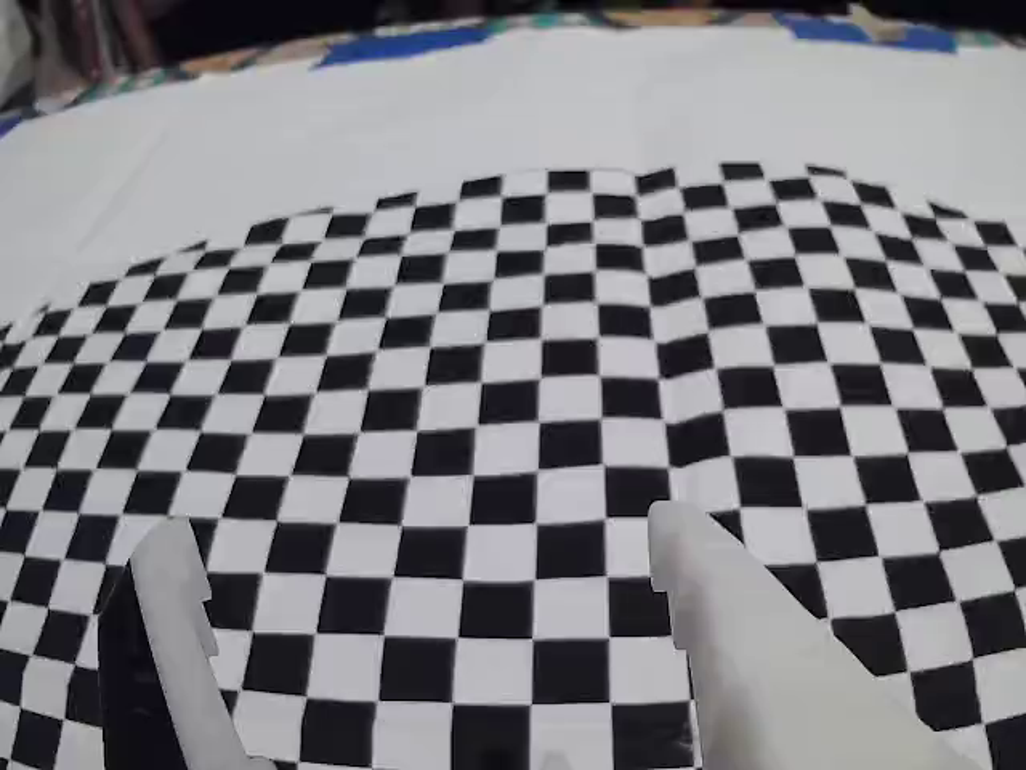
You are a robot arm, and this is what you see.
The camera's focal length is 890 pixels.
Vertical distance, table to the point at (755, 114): 0 mm
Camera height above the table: 205 mm
